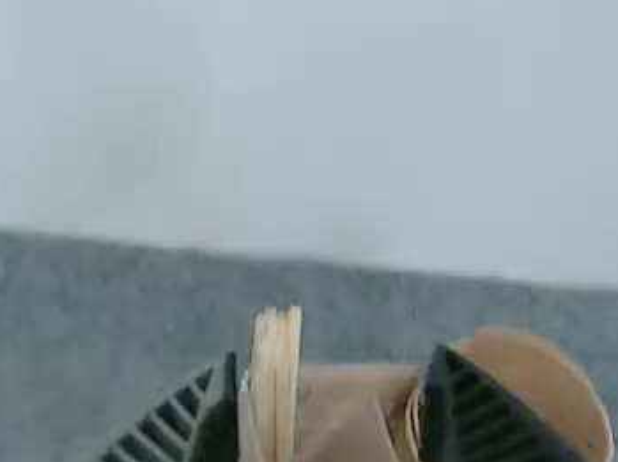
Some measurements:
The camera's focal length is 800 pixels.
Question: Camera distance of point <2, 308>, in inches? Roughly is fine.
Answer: roughly 19 in

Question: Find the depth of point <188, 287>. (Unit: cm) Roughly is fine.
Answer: roughly 55 cm

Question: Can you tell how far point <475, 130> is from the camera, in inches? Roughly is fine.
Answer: roughly 22 in

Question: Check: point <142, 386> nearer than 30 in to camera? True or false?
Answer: true

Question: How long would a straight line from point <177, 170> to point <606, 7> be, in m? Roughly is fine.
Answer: roughly 0.29 m

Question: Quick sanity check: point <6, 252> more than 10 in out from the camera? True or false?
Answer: true

